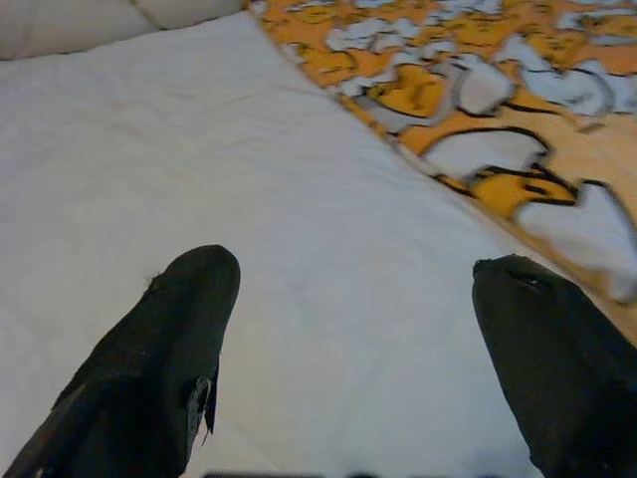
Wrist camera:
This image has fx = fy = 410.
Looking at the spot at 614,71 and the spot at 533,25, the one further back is the spot at 533,25.
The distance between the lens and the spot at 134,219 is 19.0 inches.
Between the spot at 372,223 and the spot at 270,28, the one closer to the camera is the spot at 372,223.
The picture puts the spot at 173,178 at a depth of 20.4 inches.
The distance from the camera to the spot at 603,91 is 18.3 inches.
